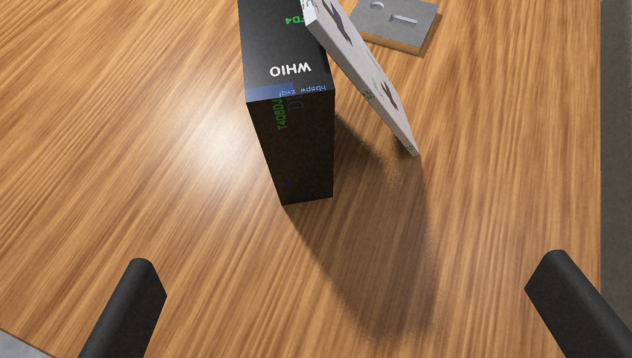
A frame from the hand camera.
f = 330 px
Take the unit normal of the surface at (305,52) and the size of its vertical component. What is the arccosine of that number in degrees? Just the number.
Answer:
0
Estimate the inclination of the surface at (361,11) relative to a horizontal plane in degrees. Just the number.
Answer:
0
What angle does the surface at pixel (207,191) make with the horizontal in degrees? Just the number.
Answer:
0
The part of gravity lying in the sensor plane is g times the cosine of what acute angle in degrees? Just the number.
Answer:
63
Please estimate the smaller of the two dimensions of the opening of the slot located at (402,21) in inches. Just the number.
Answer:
0.5
